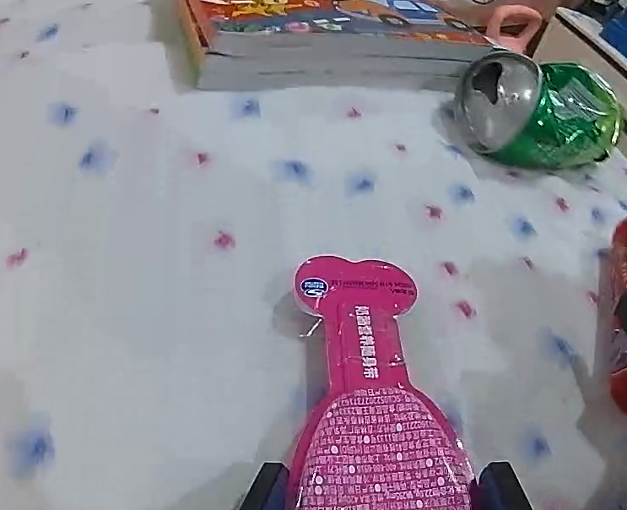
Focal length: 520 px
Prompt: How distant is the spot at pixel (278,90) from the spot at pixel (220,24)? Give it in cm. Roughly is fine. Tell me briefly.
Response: They're about 4cm apart.

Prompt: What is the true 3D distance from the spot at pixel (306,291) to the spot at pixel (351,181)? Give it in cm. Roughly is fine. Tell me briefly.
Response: About 7cm apart.

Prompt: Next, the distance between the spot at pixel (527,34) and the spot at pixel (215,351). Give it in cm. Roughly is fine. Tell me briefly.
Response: Roughly 149cm in a straight line.

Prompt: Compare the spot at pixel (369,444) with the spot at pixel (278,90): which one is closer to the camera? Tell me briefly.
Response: The spot at pixel (369,444) sits closer.

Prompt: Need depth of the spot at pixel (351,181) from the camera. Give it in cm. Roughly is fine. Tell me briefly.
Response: Approximately 20cm.

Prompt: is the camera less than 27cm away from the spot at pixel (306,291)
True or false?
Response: True.

